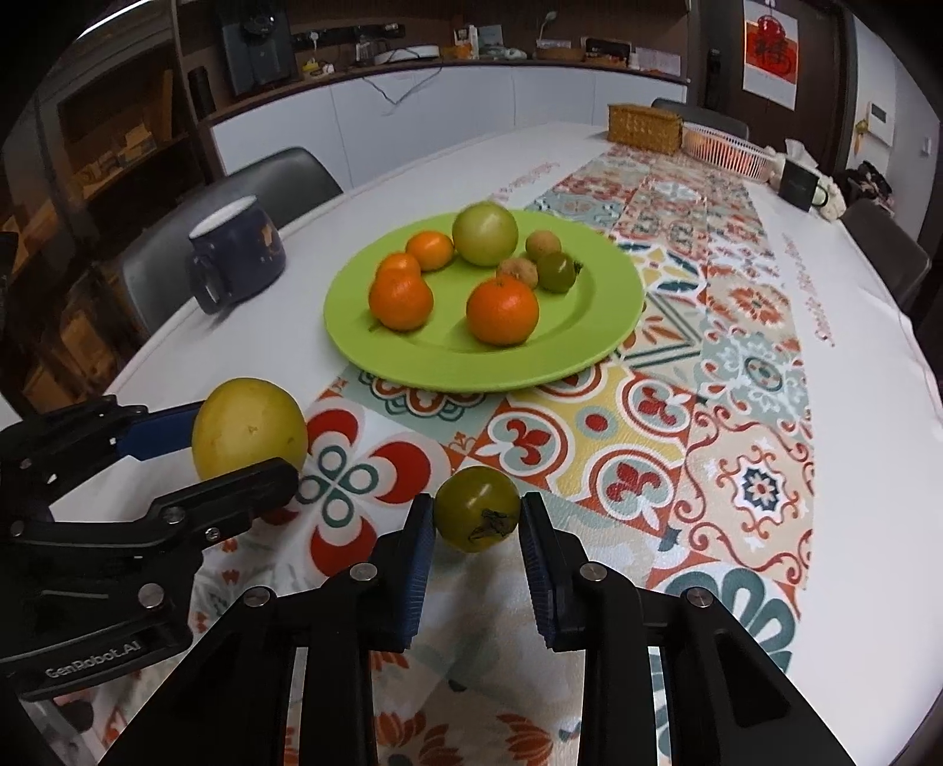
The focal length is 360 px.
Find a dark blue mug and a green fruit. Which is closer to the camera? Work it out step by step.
Dark blue mug: pixel (237, 256), depth ~ 25.6 cm
Green fruit: pixel (476, 511), depth ~ 10.8 cm
Depths: 10.8 < 25.6
Answer: green fruit
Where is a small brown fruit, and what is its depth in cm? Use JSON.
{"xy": [518, 267], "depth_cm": 22.1}
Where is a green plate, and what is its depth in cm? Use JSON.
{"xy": [581, 325], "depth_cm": 20.4}
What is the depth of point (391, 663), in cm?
11.5
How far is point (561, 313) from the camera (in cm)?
22.3
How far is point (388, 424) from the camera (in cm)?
18.8
